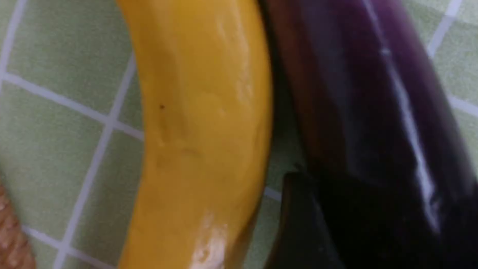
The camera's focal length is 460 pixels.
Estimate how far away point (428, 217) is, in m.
0.091
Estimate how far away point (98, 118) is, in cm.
14.7
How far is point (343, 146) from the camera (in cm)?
9.7
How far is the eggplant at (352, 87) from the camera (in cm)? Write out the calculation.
True size ≈ 3.0 cm
Endpoints: (295, 106), (431, 61)
Size in pixels = sqrt((431 - 295)^2 + (106 - 61)^2) = 143 px
Distance = focal length * true size / size in pixels = 460 * 3.0 / 143 = 9.7 cm
